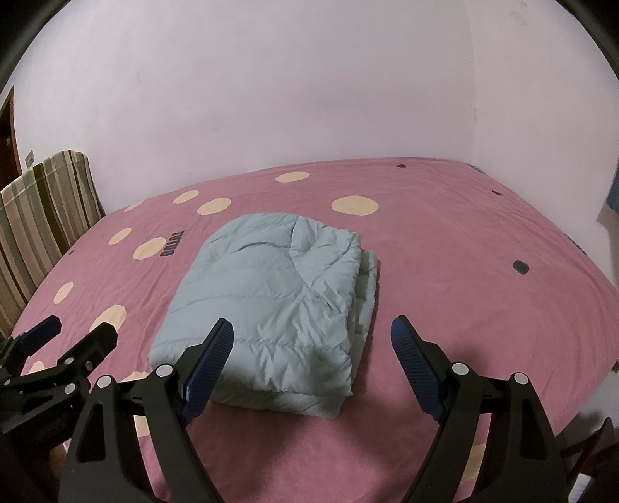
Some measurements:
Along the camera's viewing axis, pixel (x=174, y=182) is 84.3 centimeters out.
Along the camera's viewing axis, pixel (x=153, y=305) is 33.9 centimeters out.
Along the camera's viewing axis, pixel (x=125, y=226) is 65.2 centimeters out.
